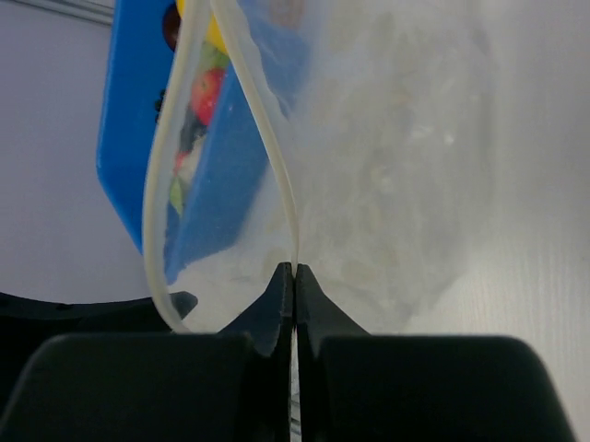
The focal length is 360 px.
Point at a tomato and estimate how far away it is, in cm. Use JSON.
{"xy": [206, 91], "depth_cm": 41.3}
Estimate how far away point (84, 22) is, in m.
0.739
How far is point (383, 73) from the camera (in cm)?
35.7
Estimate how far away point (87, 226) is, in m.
0.736
